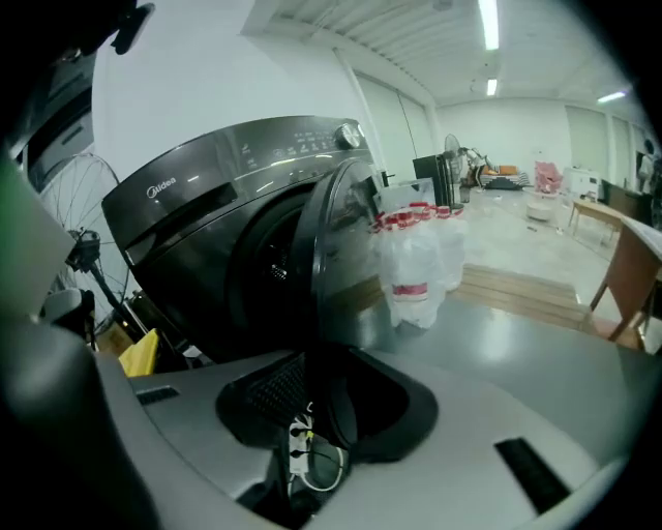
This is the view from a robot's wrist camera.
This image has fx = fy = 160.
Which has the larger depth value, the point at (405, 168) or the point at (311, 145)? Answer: the point at (405, 168)
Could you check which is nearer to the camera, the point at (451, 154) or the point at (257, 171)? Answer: the point at (257, 171)
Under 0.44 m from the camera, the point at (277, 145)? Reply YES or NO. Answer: YES
